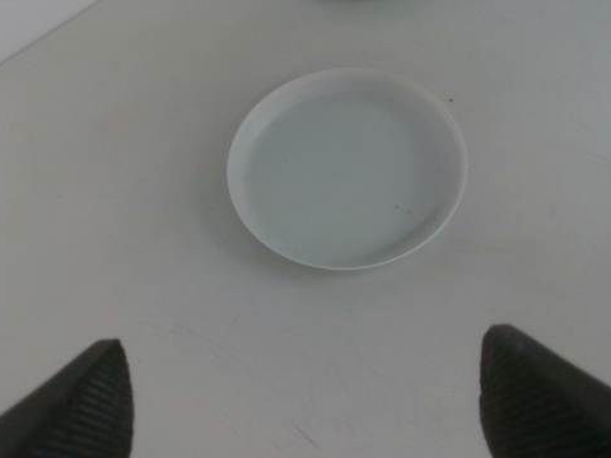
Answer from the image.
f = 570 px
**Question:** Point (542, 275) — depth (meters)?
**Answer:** 0.420 m

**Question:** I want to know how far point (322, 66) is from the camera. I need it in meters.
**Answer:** 0.544 m

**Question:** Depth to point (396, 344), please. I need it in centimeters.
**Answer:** 40.6 cm

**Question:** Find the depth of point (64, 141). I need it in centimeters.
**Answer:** 52.5 cm

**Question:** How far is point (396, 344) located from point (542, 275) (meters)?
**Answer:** 0.118 m

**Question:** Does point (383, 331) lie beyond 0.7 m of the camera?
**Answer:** No

